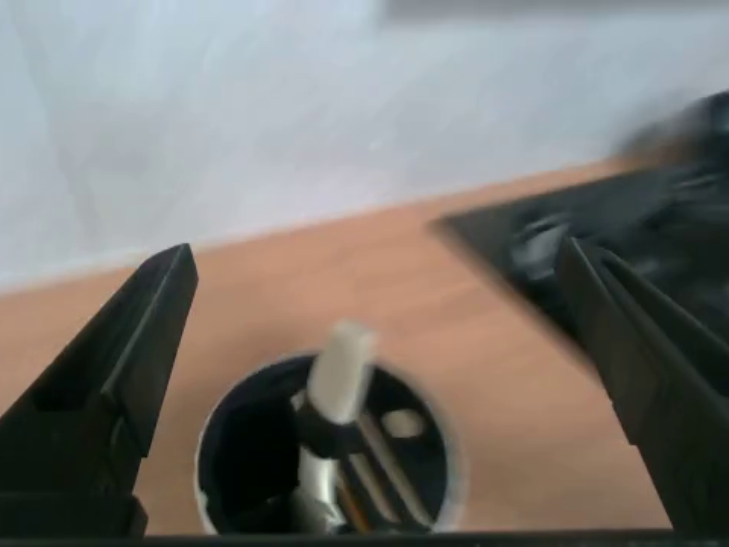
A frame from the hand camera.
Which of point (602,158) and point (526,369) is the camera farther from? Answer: point (602,158)
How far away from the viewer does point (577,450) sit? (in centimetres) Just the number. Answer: 56.4
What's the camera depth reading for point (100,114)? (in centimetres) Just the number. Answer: 59.7
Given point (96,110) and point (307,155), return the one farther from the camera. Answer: point (307,155)
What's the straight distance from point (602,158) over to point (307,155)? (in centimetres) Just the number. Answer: 72.7
